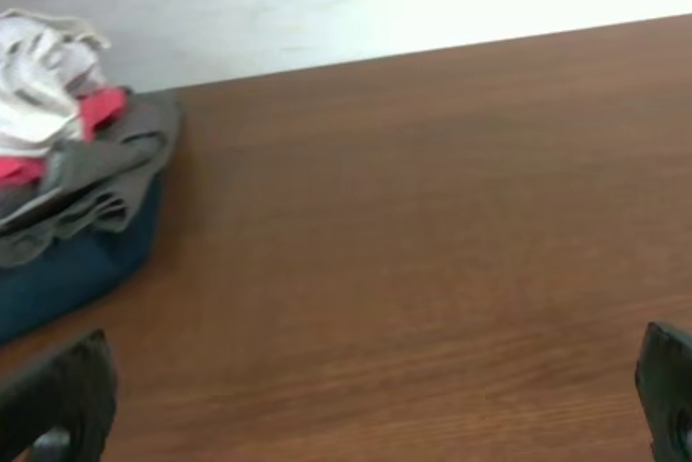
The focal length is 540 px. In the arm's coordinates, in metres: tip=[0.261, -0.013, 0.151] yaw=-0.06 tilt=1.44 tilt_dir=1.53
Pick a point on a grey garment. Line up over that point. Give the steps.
Grey garment: at (95, 202)
Going straight down, the gripper lands: below the picture
Gap right in the picture ≈ -0.183 m
Gap up in the picture ≈ 0.194 m
Picture right, in the arm's axes = (cos(yaw), sin(yaw)) = (cos(-0.06), sin(-0.06)) = (0.998, -0.060)
Picture up, in the arm's axes = (-sin(yaw), cos(yaw)) = (0.060, 0.998)
Move = gap right · picture right + gap up · picture up = -0.183 · (0.998, -0.060) + 0.194 · (0.060, 0.998) = (-0.171, 0.205) m
Goal = tip + move = (0.261, -0.013) + (-0.171, 0.205) = (0.090, 0.192) m
Distance to move = √((-0.171)² + 0.205²) = 0.267 m
Lined up before moving (within 0.02 m)? 0.267 ≥ 0.02, so no
